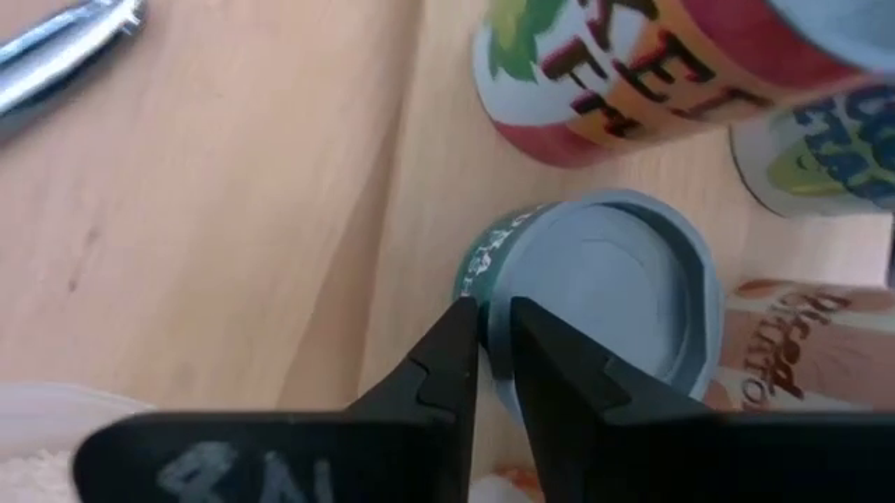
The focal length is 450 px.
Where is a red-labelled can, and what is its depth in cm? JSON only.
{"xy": [631, 70], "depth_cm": 8.1}
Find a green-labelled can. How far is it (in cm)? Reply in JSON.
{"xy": [614, 302], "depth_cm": 12.6}
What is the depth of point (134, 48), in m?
0.149
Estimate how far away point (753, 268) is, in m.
0.161
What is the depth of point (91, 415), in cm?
14.5
